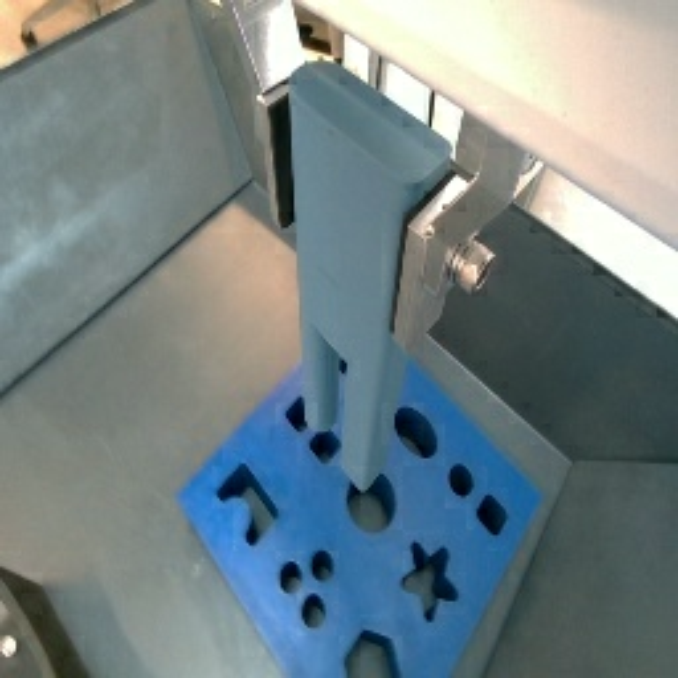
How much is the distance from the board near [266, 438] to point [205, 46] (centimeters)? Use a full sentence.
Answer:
In the real scene, the board near [266, 438] and point [205, 46] are separated by 41.5 cm, point to point.
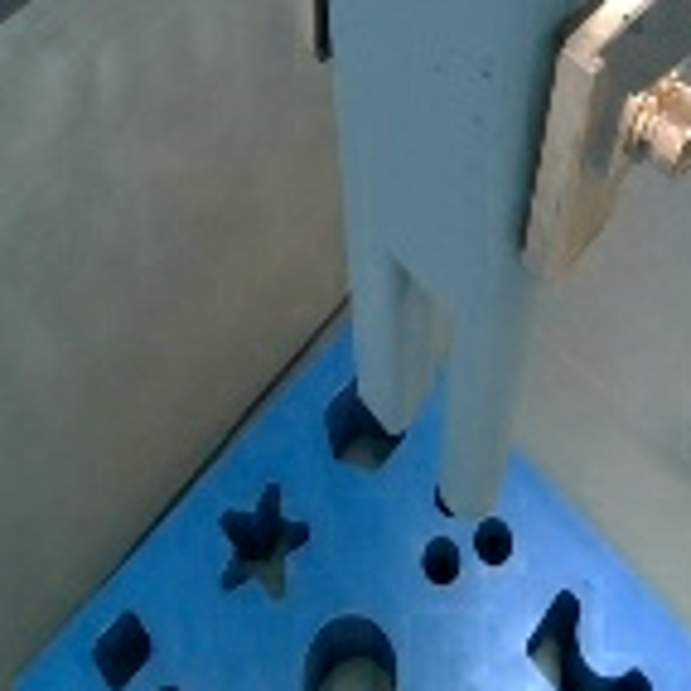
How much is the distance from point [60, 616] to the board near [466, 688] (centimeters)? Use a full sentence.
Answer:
In the real scene, point [60, 616] and the board near [466, 688] are separated by 21.4 cm, point to point.
